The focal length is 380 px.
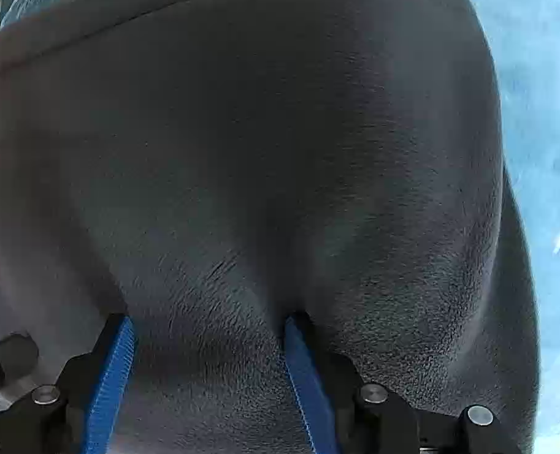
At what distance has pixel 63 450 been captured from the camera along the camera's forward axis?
56 mm

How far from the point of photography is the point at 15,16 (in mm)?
322

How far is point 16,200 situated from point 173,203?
0.234ft

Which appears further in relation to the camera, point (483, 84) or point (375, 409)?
point (483, 84)

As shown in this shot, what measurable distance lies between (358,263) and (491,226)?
4.7 cm

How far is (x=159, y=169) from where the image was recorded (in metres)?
0.12

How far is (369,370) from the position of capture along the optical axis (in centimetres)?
11.3

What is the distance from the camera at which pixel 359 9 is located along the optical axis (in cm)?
10.4

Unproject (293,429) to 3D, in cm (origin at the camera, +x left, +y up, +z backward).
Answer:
(-0.7, -6.8, -11.5)

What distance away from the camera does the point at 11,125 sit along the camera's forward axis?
123mm

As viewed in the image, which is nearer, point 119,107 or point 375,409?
point 375,409

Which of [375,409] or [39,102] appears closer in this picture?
[375,409]

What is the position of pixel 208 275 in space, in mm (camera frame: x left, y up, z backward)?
(22, -15, -117)

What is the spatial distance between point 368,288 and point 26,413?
98 mm

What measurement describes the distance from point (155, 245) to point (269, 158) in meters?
0.05

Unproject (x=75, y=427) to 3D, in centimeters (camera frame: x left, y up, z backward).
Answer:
(4.1, -4.4, -6.3)

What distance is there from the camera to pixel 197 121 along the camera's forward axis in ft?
0.38

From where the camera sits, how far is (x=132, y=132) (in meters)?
0.12

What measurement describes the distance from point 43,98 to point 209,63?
7.0cm

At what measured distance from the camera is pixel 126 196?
0.395 ft

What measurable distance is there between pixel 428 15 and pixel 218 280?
11.2 cm
